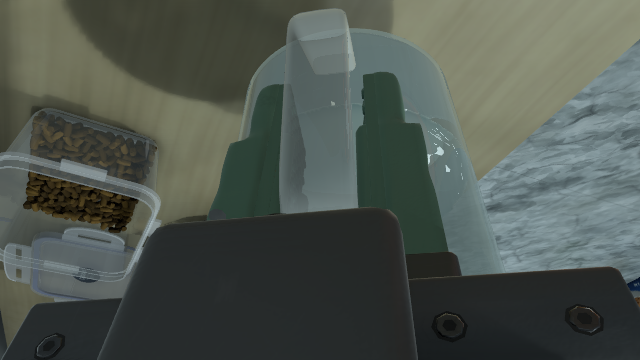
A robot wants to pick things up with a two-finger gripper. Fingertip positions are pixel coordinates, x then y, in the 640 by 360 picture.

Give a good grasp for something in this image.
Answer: [[24, 156], [149, 189]]

